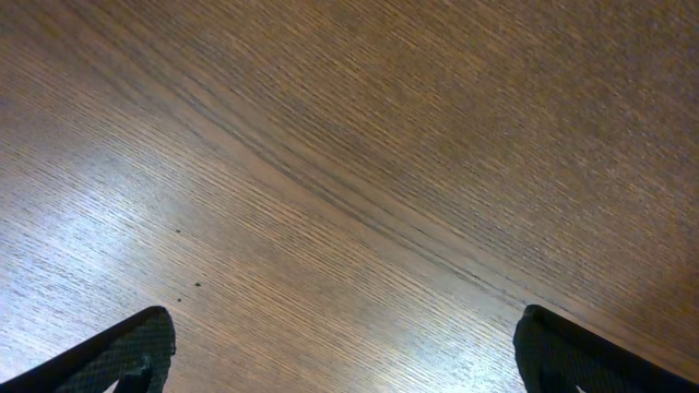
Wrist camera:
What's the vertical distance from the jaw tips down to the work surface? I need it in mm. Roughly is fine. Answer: about 89 millimeters
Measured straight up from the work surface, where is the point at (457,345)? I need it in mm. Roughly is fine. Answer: about 0 millimeters
